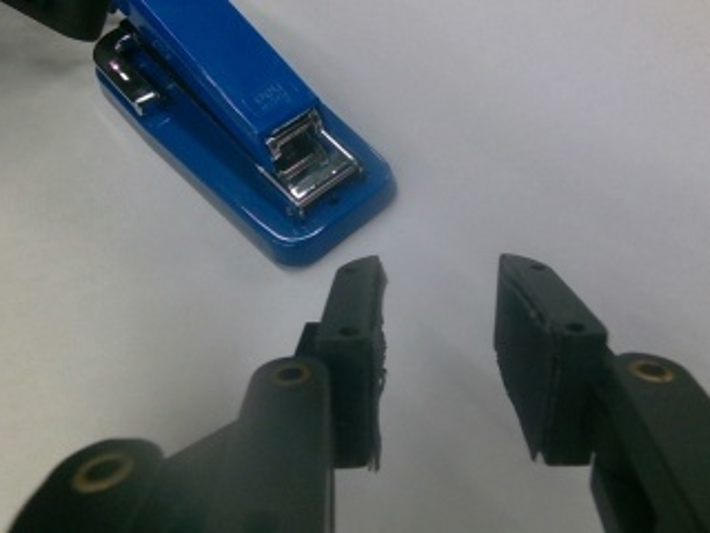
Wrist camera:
The camera sees pixel 600,469 at a depth of 6.8 cm.
The camera sees the stapler at 242,123 at a depth of 14.4 cm.
The camera sees pixel 211,129 at a depth of 17.0 cm.
The camera sees pixel 493,81 at a depth of 18.8 cm.
The camera sees pixel 666,283 at a depth of 13.9 cm.
The camera sees pixel 18,154 at a depth of 19.3 cm.
Pixel 85,352 lies at roughly 14.9 cm from the camera.
From the viewpoint of this photo, pixel 591,85 is 18.2 cm away.
